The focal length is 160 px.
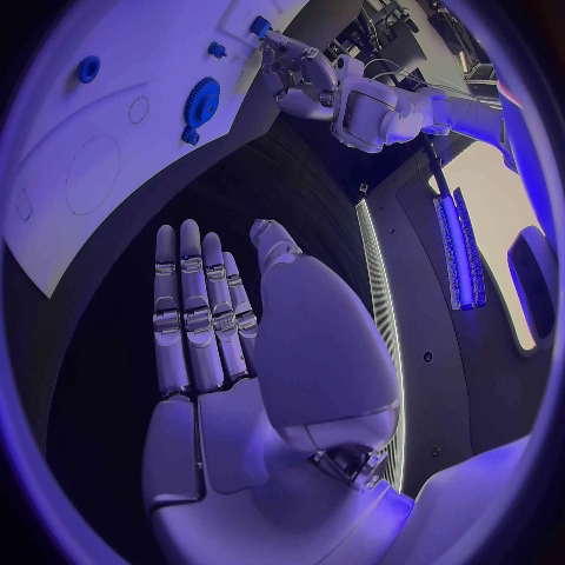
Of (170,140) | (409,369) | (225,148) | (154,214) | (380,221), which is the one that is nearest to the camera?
(170,140)

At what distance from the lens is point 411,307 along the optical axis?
1402 mm

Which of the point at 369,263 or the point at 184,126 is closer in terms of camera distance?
the point at 184,126

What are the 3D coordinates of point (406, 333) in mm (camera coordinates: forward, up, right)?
(1357, -448, 1394)

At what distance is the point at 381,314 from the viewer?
1691mm

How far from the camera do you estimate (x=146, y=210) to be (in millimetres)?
198

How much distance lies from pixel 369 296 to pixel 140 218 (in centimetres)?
222.5

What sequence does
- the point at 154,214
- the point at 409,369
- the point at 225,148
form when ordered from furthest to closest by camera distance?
the point at 409,369 > the point at 225,148 > the point at 154,214

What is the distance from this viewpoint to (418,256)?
1.498m

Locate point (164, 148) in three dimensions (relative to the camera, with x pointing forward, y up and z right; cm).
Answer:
(14.7, 14.0, -15.0)

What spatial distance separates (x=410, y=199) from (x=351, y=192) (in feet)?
3.705

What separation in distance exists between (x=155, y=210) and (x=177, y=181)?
0.211 feet

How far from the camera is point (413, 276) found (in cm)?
148.8

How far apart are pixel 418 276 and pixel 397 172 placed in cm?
179.1

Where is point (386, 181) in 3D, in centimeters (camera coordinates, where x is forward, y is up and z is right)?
(230.9, 149.3, 200.5)

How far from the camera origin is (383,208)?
2227mm

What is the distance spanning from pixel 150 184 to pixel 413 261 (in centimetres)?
231.9

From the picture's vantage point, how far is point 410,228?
1696 millimetres

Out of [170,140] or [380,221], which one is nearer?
[170,140]

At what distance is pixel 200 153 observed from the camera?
274 mm

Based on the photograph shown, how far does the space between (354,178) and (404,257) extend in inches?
59.74

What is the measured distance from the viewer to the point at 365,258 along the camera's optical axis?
2.226 metres

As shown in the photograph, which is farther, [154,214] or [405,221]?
[405,221]
